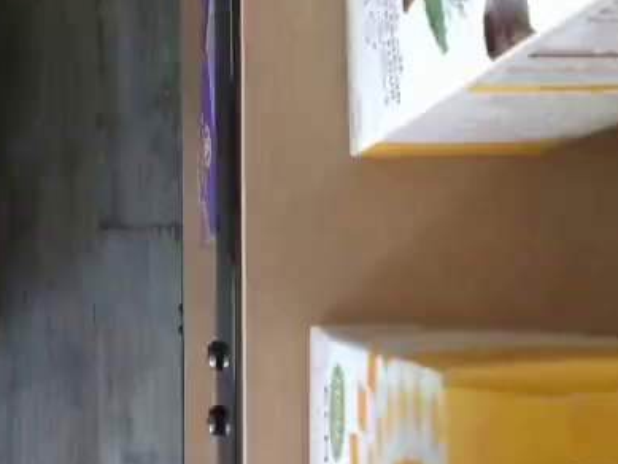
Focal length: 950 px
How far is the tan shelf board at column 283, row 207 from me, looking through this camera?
about 0.253 metres

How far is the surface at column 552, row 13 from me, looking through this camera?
about 0.124 metres

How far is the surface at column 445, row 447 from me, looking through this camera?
about 0.121 metres

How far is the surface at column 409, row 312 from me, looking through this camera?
about 0.255 metres

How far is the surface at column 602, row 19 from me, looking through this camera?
about 0.122 metres

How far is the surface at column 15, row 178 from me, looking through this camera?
about 0.941 metres

